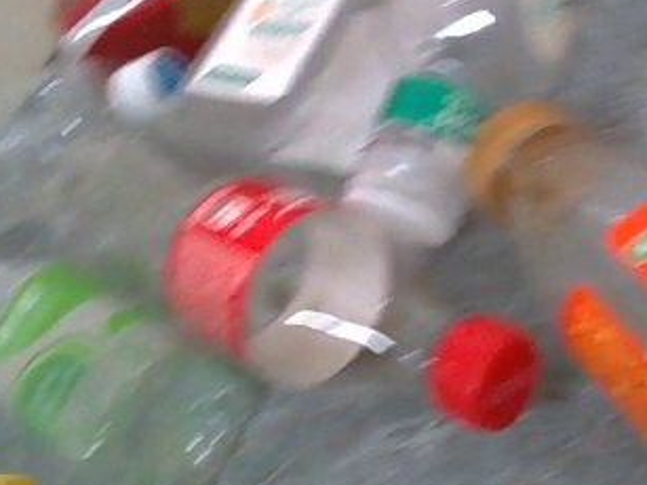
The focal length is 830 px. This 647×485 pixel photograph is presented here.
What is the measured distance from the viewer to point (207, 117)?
332mm

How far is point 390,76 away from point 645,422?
16.7 centimetres

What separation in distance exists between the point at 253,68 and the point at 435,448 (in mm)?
164

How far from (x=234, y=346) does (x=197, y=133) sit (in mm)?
101

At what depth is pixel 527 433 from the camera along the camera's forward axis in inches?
9.64

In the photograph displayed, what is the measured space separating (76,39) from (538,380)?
0.984 feet

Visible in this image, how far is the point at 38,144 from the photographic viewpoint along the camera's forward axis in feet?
1.38

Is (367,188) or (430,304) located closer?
(430,304)

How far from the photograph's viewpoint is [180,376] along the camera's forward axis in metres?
0.29

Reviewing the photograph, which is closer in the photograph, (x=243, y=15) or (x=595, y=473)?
(x=595, y=473)

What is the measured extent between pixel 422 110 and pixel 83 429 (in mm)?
152

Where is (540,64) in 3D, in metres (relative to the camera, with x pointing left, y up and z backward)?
(-0.077, 0.063, -0.283)

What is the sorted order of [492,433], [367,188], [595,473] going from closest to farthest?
1. [595,473]
2. [492,433]
3. [367,188]

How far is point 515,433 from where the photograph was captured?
247 millimetres

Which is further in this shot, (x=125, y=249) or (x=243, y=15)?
(x=243, y=15)

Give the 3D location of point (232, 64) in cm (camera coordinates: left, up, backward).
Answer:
(3.6, 7.2, -34.1)

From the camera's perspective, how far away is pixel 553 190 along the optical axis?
225mm

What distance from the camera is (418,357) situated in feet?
0.77

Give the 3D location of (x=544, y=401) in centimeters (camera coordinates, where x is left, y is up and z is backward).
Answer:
(-6.7, -4.9, -24.6)

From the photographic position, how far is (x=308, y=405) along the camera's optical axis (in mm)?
302

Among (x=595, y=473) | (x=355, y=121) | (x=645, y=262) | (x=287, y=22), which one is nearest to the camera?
(x=645, y=262)

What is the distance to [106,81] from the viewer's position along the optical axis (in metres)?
0.41

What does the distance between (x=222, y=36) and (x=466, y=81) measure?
124 mm
